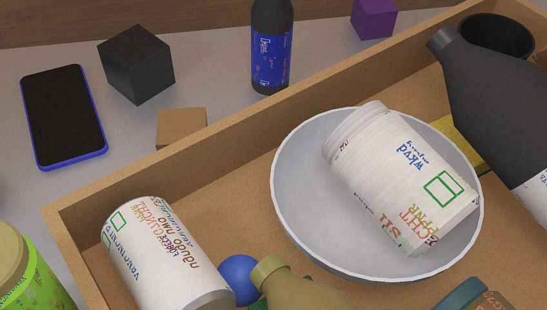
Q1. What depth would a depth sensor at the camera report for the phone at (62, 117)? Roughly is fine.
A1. 567 mm

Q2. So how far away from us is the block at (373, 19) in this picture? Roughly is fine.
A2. 655 mm

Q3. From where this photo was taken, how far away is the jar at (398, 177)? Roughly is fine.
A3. 411 mm

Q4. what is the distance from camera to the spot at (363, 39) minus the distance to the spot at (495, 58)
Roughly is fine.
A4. 234 mm

